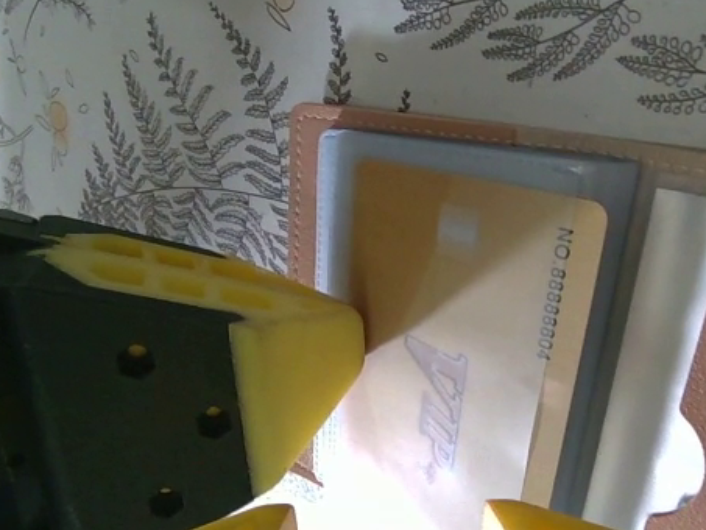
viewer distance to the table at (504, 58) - 120 millimetres
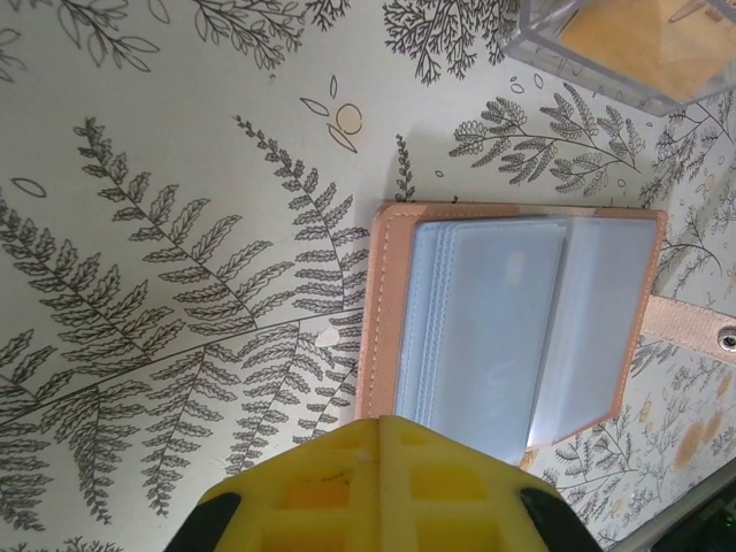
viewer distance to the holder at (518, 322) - 153 millimetres
